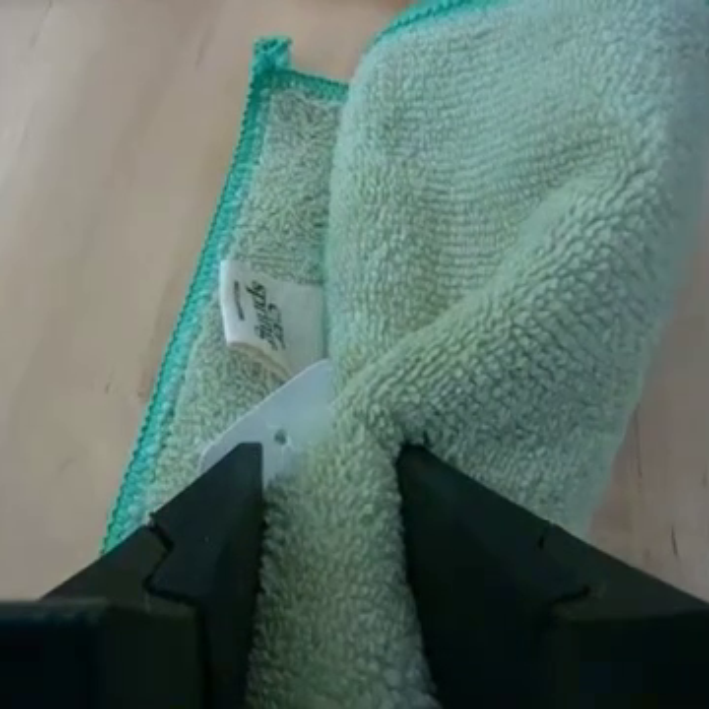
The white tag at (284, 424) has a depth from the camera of 11.0 centimeters.
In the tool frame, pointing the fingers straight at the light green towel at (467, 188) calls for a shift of 2.9 centimeters right and 4.4 centimeters up.
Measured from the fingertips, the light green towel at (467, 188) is 6.2 centimeters away.
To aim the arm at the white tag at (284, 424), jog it 0.7 centimeters left and 0.8 centimeters up.
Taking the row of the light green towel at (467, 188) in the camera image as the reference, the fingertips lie below it.
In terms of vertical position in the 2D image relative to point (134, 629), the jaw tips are further up.
